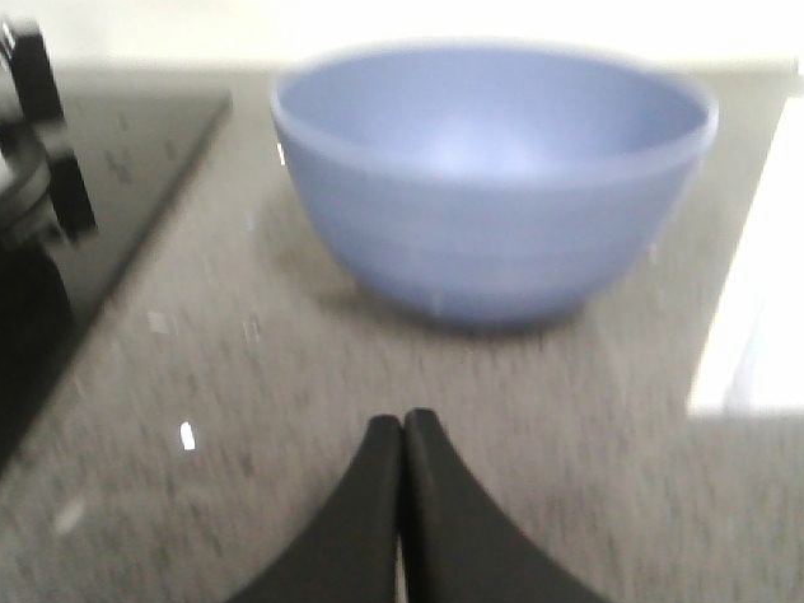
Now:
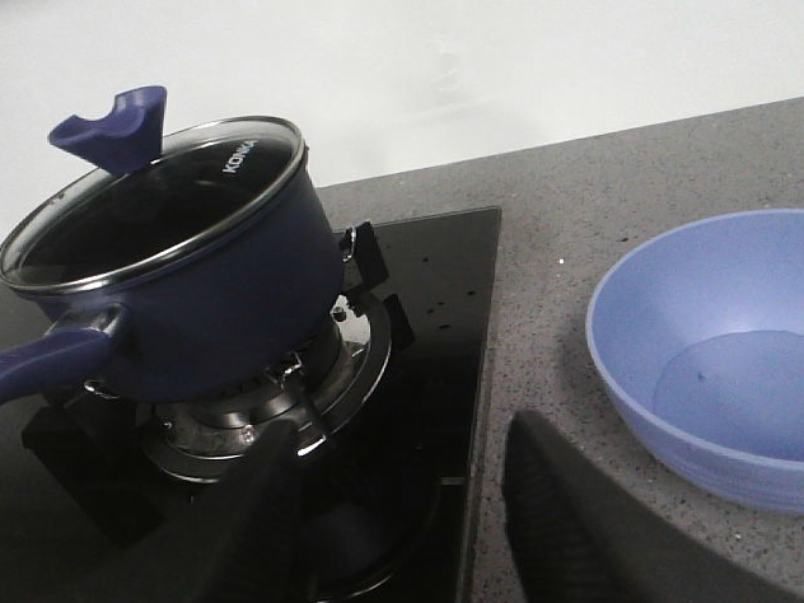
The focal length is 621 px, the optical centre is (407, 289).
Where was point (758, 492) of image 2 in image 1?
[443, 261]
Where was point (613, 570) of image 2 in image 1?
on the gripper
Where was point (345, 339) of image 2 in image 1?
out of view
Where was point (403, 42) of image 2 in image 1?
out of view
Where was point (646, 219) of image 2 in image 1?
hidden
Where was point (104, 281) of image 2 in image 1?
out of view
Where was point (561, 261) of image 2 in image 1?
hidden
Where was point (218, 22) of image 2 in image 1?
out of view
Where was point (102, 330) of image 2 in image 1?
out of view
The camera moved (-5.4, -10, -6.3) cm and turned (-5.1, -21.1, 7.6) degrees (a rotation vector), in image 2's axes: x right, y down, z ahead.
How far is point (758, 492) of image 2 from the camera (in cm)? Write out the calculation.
Same point in image 1: (443, 261)
Lens distortion: small
Corrected for the turn = (443, 261) rotated by (5.1, 21.1, -7.6) degrees = (681, 178)
Parallax in y = 178 - 492 = -314 px
Pixels from centre = 178 - 289 = -111 px
Depth = (focal length * move down - pixels from centre * move ahead) / parallax = (621 * (-10) - (-111) * (-6.3)) / (-314) = (-6210 - 699.3) / (-314) = -6909.3 / (-314) = 22.0 cm
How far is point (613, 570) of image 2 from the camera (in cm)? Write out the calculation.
Same point in image 1: it moves with the camera, so can't triangulate
Depth by eye: about 6.7 cm
